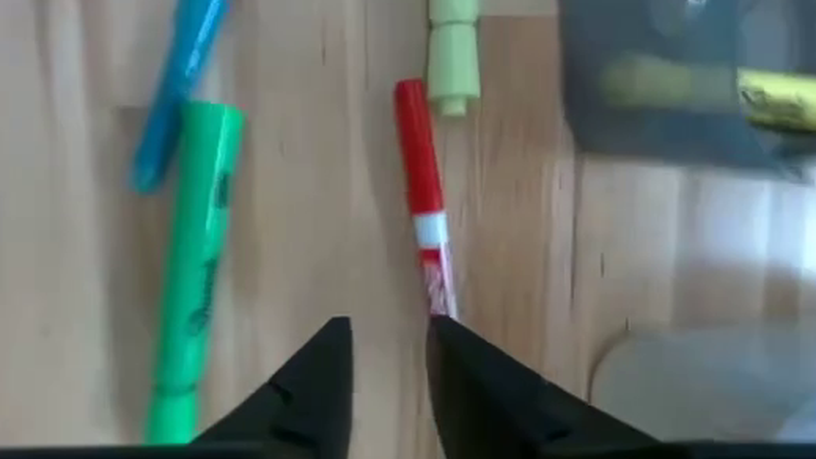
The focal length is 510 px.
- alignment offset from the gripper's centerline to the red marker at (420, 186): 1.6 cm to the right, 1.3 cm up
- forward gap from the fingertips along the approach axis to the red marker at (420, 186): 8.3 cm
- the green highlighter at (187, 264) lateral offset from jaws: 6.2 cm to the left
